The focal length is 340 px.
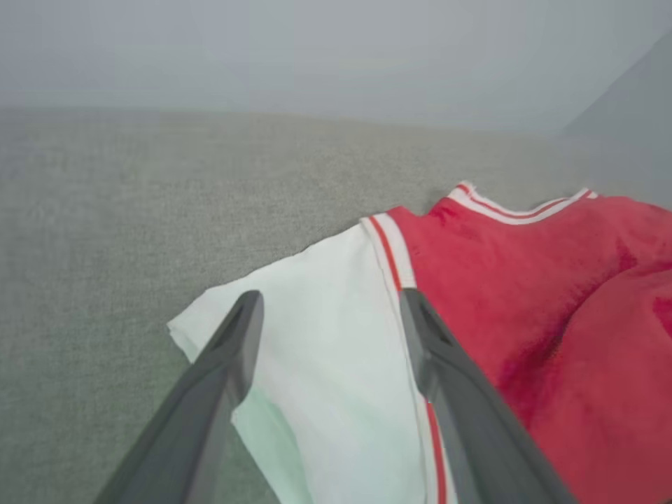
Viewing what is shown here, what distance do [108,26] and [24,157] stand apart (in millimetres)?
186

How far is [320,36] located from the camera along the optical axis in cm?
36.0

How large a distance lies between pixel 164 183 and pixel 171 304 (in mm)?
79

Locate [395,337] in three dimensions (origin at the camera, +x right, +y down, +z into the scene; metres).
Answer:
(0.033, 0.048, 0.193)

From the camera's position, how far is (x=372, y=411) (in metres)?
0.17

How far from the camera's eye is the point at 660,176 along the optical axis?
0.42m

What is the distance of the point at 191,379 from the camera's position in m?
0.07

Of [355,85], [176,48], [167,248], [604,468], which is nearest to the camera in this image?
[604,468]

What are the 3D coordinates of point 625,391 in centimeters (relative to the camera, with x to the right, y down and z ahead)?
(12.8, 6.2, 14.8)

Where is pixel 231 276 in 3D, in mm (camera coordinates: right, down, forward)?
(-57, 13, 187)

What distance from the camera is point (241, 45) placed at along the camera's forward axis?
0.35 meters

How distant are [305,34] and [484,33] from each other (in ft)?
0.73

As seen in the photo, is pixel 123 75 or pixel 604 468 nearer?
pixel 604 468

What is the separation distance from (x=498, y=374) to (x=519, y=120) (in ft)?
1.74

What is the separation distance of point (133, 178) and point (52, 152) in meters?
0.05

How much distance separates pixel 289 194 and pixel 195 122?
8.8 centimetres

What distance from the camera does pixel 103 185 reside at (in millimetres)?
195

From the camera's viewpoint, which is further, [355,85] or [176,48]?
[355,85]

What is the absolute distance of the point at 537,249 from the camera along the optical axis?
0.817ft

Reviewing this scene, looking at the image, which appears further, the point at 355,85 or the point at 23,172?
the point at 355,85

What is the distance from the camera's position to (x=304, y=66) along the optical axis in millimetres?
385

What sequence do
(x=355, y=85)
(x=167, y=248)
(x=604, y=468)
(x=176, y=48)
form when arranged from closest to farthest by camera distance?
(x=604, y=468), (x=167, y=248), (x=176, y=48), (x=355, y=85)

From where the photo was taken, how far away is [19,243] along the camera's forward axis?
0.17 m
